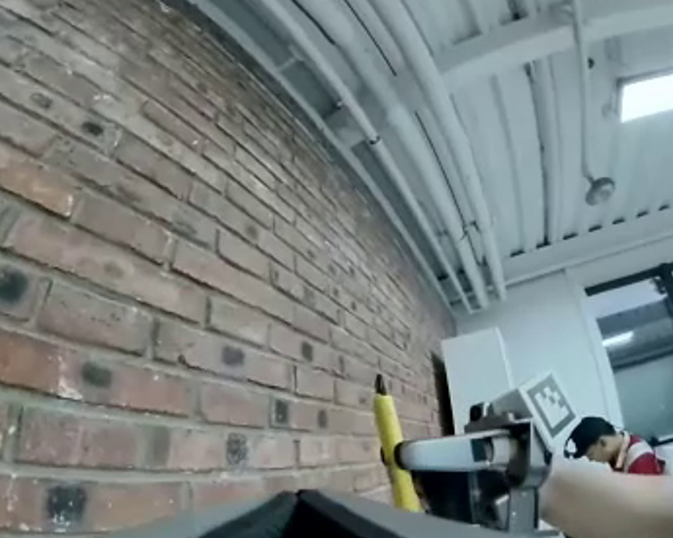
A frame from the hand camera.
What's the distance to point [47, 451] from the camera position, in cm? Use a full sentence.
Answer:
Point [47, 451] appears at a camera distance of 14.2 cm.
Next, the distance between point [365, 328] and the knife seen at [391, 445]. [cm] Use a full sentence.
Answer:
As the crow flies, point [365, 328] to the knife seen at [391, 445] is 55.8 cm.
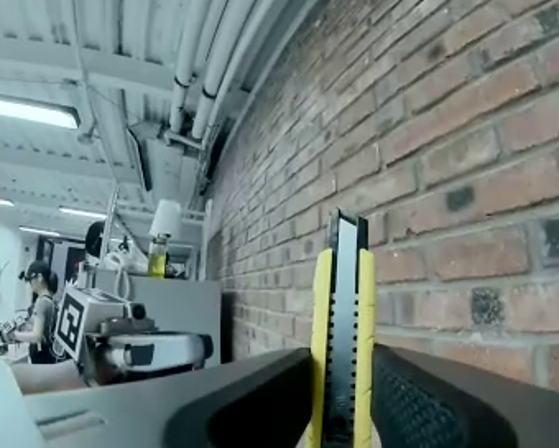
What's the distance to the knife seen at [341, 371] from the camera position, in cm? Use a full sentence.
Answer:
The knife seen at [341, 371] appears at a camera distance of 10.0 cm.
Next, the distance between the knife seen at [341, 371] and point [239, 229]. [cm] Use a full sentence.
Answer:
As the crow flies, the knife seen at [341, 371] to point [239, 229] is 107.4 cm.
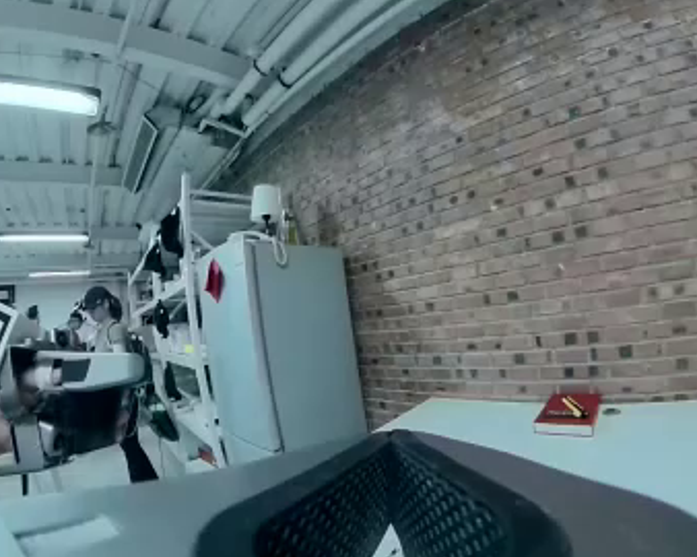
What's the distance to the book seen at [559, 426] from the camera position, in cm? Use a full sentence.
Answer:
The book seen at [559, 426] appears at a camera distance of 69.9 cm.
Next, the distance between the book seen at [559, 426] and point [170, 322]. [cm] Use a full sentence.
Answer:
As the crow flies, the book seen at [559, 426] to point [170, 322] is 228.4 cm.
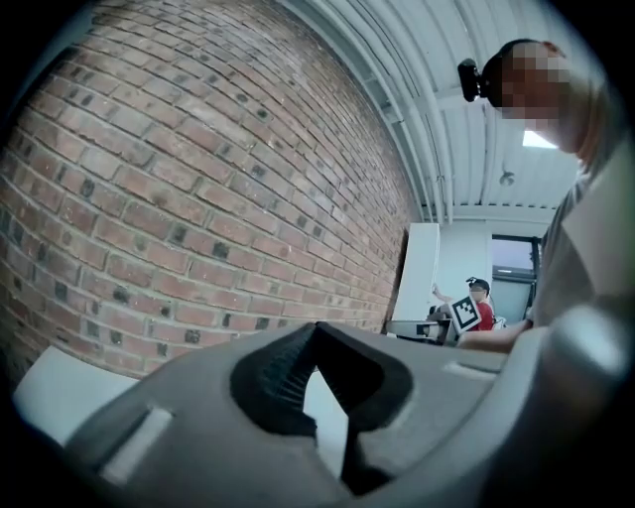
What's the distance to point [293, 173] from the camera position, in cm? Use a full sentence.
Answer:
Point [293, 173] appears at a camera distance of 45.4 cm.
Next, the distance between point [253, 133] and the desk seen at [422, 326]. [cm] Use a full sentence.
Answer:
As the crow flies, point [253, 133] to the desk seen at [422, 326] is 62.1 cm.
